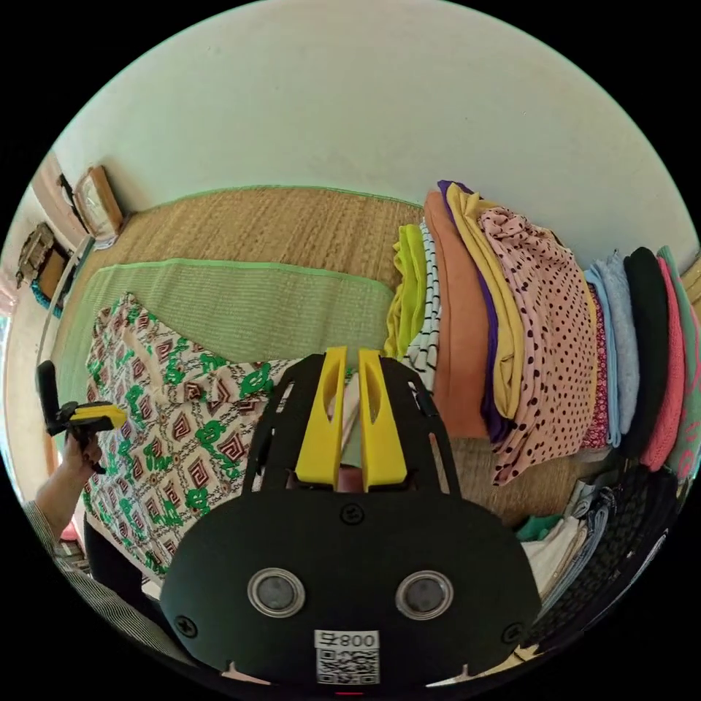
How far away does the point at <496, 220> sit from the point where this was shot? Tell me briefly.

Maybe 168 mm.

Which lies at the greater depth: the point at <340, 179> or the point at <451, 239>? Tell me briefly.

Looks like the point at <340, 179>.

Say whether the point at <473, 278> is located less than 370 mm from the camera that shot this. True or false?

true

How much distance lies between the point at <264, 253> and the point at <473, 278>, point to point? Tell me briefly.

The distance is about 308 mm.

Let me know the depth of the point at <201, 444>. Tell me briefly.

220 mm from the camera.

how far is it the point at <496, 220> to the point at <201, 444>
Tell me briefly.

465 mm

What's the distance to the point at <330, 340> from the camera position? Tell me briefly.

I'd estimate 263 mm.

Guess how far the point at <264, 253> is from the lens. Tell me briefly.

Depth: 296 mm.

